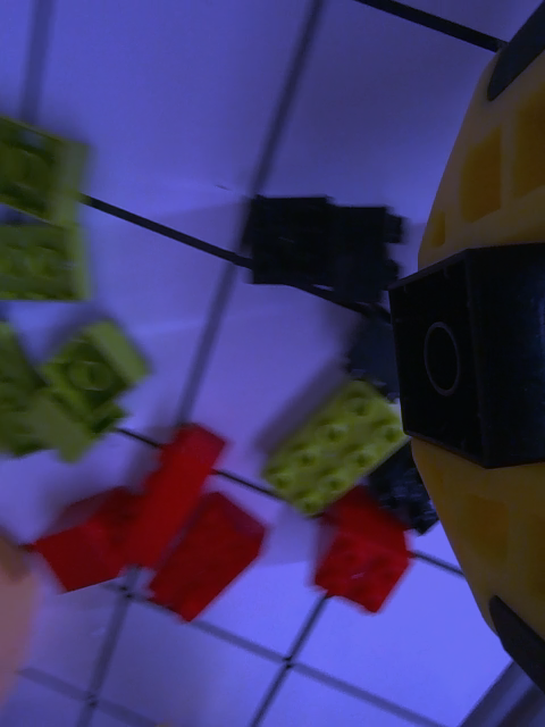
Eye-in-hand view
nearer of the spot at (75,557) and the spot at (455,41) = The spot at (455,41)
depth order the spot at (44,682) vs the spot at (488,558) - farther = The spot at (44,682)
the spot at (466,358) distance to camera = 7.0 cm
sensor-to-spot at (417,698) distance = 24.4 cm
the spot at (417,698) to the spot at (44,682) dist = 23.4 cm
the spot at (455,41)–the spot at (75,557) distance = 26.2 cm
